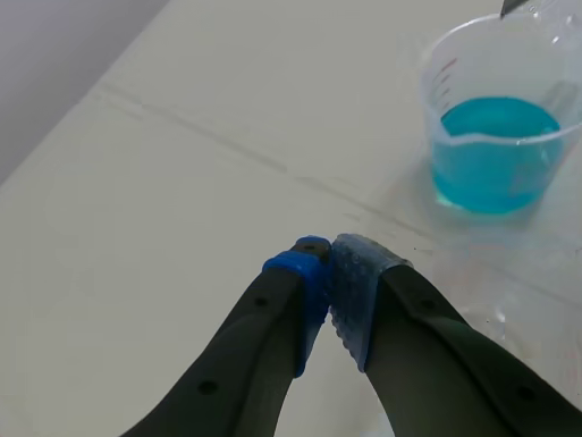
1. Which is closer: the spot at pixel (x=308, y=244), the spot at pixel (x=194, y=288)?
the spot at pixel (x=308, y=244)
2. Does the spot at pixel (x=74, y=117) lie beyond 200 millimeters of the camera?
yes
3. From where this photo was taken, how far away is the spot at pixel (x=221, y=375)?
roughly 72 millimeters
